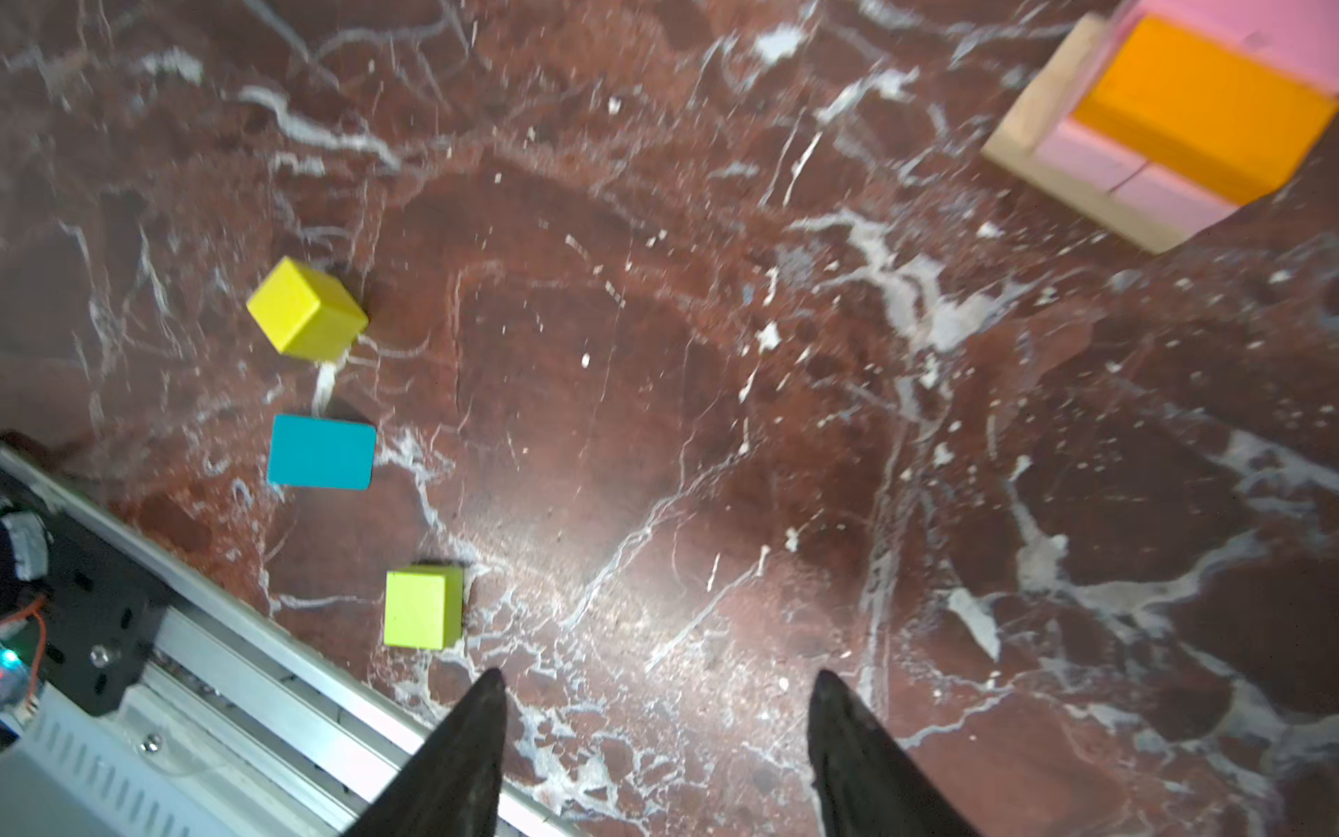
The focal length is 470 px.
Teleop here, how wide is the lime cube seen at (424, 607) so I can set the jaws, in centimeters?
Somewhere near 3.4 centimeters.
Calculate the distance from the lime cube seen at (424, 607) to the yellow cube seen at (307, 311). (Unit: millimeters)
Around 136 millimeters, point to point.
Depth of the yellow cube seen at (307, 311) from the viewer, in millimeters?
214 millimeters.
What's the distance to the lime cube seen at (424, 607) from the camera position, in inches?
Approximately 8.3 inches.
